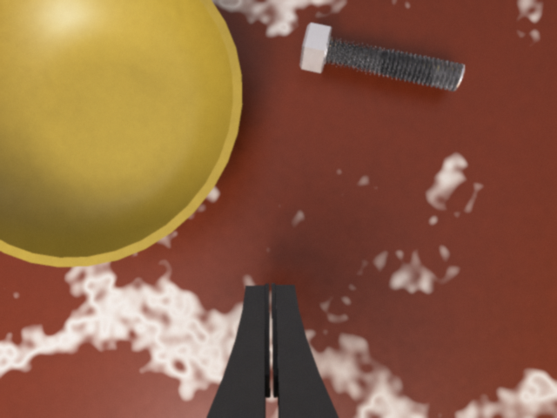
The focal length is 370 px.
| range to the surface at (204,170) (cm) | 12 |
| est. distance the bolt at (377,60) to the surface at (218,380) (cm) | 13 |
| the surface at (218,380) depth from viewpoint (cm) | 13 |
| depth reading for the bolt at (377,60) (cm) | 13 |
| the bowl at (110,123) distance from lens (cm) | 14 |
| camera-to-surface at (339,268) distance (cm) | 14 |
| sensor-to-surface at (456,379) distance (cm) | 13 |
